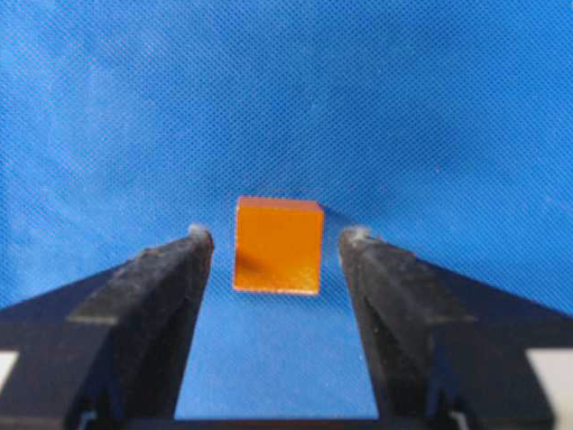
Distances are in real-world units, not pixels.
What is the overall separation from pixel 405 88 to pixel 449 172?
3.1cm

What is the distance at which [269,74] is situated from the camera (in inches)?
7.40

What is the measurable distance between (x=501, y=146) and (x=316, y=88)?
0.06 metres

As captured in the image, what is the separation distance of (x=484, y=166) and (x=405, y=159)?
26 millimetres

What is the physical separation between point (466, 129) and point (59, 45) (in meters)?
0.13

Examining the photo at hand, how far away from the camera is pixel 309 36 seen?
0.19m

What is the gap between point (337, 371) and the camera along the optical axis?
20.0cm

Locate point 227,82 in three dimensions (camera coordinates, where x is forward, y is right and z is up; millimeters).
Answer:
(188, -19, 42)

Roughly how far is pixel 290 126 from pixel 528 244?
8.9 cm

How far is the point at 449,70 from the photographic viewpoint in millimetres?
190

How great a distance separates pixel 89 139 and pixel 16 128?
24 millimetres

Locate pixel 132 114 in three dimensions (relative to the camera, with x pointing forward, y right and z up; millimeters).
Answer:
(189, -50, 32)

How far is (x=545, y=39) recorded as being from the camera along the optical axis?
0.19m

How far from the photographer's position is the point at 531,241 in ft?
0.65

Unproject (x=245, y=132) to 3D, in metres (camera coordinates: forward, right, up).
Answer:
(0.190, -0.013, 0.027)

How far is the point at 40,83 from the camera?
0.19 m

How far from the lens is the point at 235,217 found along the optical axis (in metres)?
0.19

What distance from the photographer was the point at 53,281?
0.19 metres
